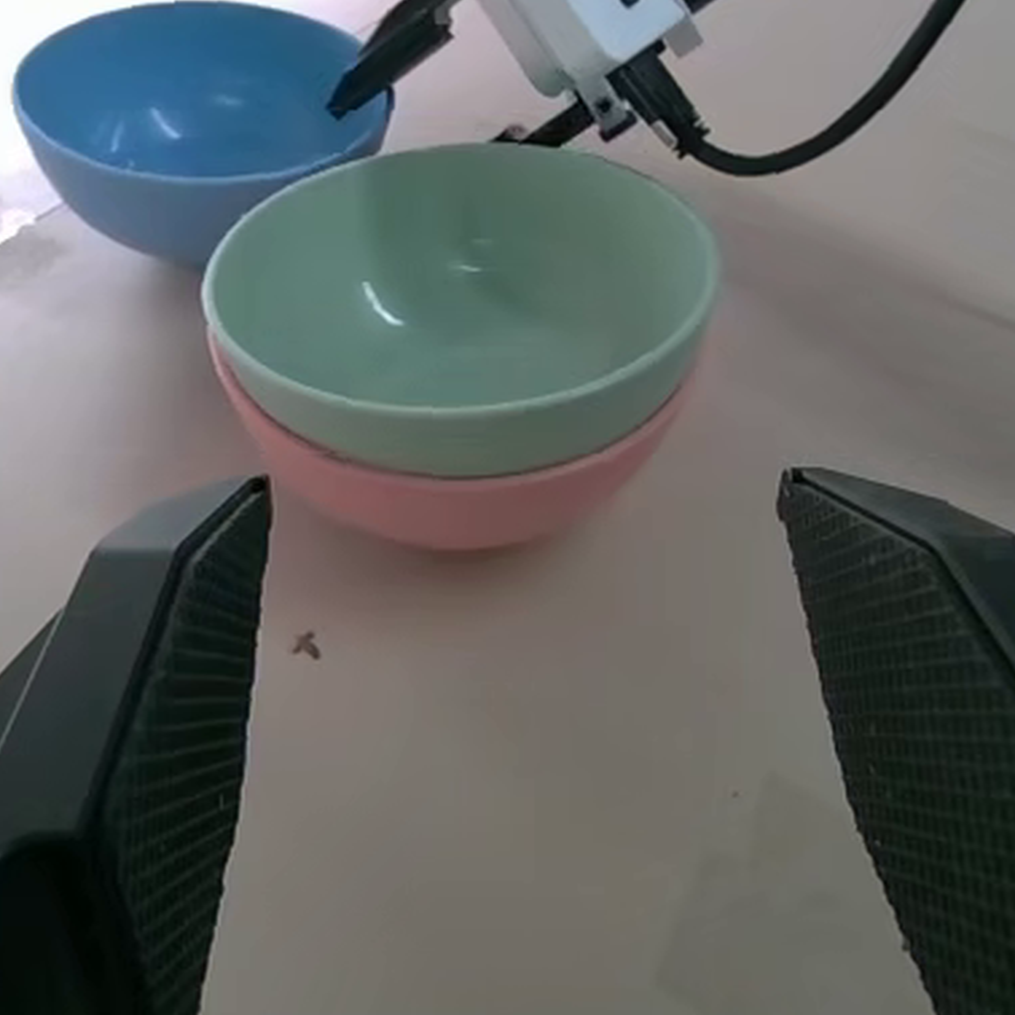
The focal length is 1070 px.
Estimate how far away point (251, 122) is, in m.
0.405
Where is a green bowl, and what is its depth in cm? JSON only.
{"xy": [481, 310], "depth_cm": 33.8}
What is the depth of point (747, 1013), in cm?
20.2
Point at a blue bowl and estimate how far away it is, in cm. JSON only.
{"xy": [167, 116], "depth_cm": 40.3}
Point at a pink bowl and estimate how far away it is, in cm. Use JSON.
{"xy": [398, 506], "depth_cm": 25.0}
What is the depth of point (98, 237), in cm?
39.4
